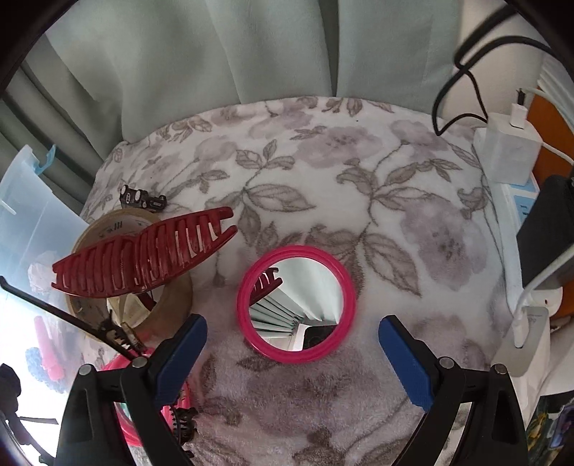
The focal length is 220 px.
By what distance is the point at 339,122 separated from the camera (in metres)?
0.19

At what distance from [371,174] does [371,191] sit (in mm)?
18

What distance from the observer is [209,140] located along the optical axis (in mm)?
227

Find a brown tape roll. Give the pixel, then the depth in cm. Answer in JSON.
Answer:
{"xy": [165, 305], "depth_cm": 10.2}

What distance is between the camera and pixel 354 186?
0.513 ft

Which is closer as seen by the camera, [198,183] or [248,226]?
[248,226]

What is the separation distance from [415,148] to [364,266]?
129 mm

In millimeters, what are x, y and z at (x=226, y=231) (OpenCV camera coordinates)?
(-31, -10, 102)

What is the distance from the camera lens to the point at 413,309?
11.3 cm

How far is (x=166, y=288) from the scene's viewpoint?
0.335ft

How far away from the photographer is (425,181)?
146 millimetres

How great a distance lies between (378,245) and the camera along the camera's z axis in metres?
0.13

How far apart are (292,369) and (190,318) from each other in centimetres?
6.3

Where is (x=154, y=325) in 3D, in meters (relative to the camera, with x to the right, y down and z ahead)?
(-0.074, 0.039, 0.098)

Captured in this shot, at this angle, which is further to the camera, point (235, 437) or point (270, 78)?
point (270, 78)

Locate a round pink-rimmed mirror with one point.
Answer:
(297, 305)

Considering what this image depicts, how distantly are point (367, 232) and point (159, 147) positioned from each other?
311mm

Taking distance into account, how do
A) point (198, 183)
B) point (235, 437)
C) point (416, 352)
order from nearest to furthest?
1. point (416, 352)
2. point (235, 437)
3. point (198, 183)

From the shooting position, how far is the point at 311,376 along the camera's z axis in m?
0.11
